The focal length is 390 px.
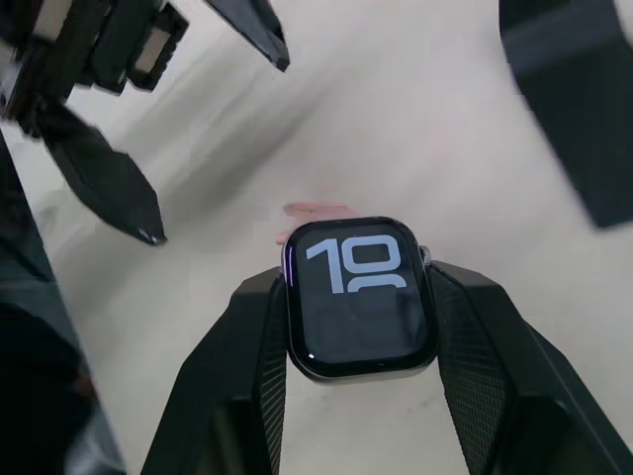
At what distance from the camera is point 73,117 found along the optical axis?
0.508 feet

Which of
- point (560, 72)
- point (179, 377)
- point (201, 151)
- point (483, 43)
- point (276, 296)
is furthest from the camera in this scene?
point (201, 151)

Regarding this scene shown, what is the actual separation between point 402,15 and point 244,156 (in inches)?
5.71

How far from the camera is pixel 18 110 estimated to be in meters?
0.15

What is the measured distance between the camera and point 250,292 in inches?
3.33

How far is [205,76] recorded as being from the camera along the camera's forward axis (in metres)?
0.34

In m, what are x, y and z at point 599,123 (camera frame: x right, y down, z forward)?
(0.123, -0.050, 0.167)

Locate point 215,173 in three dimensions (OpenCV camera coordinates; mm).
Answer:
(-73, -47, 280)

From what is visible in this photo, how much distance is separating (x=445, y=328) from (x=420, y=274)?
0.01 meters

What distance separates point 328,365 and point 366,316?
0.01 m

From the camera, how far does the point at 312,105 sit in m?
0.27

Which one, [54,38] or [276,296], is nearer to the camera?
[276,296]

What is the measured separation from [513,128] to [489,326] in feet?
0.52

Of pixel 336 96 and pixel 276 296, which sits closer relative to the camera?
pixel 276 296

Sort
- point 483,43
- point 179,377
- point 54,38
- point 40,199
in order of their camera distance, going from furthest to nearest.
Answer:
point 40,199, point 483,43, point 54,38, point 179,377

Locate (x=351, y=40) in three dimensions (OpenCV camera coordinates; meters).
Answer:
(0.025, -0.142, 0.276)

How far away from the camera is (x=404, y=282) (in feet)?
0.30

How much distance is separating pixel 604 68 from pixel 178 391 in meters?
0.22

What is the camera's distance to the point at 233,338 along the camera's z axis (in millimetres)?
69

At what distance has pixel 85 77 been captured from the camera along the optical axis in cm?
15.8

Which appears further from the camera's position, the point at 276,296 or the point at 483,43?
the point at 483,43

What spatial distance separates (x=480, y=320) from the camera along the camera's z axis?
0.07 meters
